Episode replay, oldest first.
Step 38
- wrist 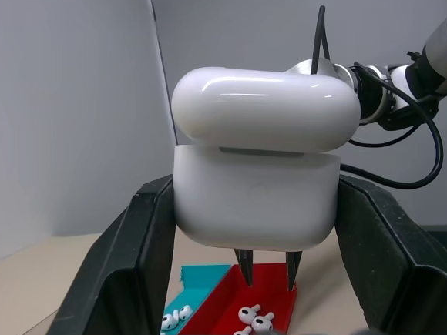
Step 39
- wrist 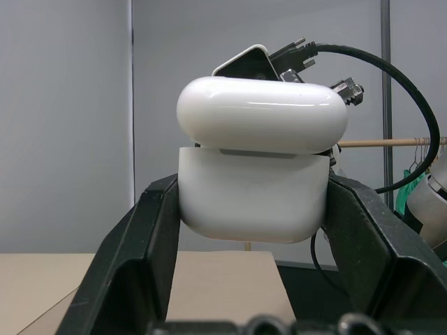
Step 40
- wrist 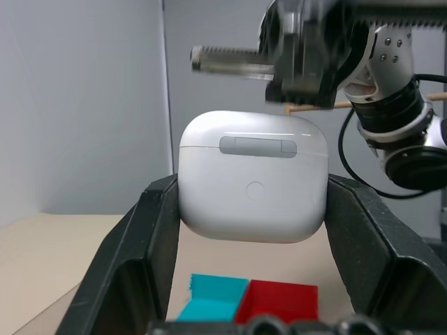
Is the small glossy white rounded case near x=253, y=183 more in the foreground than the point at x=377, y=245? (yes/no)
no
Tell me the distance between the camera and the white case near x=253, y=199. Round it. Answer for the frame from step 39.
3 in
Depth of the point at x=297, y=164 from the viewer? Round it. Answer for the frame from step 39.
3 in
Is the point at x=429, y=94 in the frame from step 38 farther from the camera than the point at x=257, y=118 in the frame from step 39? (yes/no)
yes
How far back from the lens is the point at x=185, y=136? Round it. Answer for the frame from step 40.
4 in
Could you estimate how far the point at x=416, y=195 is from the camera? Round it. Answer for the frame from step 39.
12 in
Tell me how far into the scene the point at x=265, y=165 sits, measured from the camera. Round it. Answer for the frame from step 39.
3 in
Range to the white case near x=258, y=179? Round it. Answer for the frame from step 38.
3 in
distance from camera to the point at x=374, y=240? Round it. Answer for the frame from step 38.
3 in
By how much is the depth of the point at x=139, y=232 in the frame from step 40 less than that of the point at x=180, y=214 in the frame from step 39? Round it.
1 in
